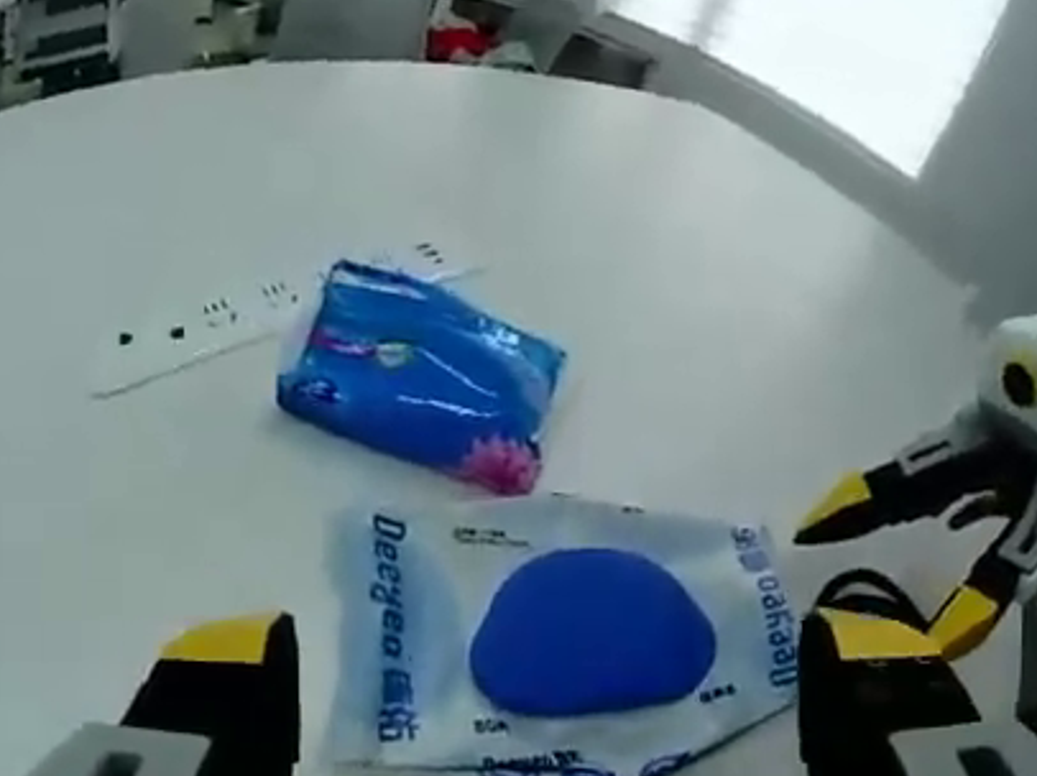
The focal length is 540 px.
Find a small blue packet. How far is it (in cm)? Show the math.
Location: (404, 371)
Edge pixels: (395, 456), (455, 296)
Apparent span = sqrt((455 - 395)^2 + (456 - 296)^2) = 171 px
True span: about 8.4 cm
Depth = focal length * true span / apparent span = 540 * 8.4 / 171 = 26.5 cm
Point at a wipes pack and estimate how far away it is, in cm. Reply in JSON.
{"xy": [558, 647], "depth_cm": 19.6}
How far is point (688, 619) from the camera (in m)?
0.225
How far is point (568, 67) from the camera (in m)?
1.952
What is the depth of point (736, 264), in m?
0.611
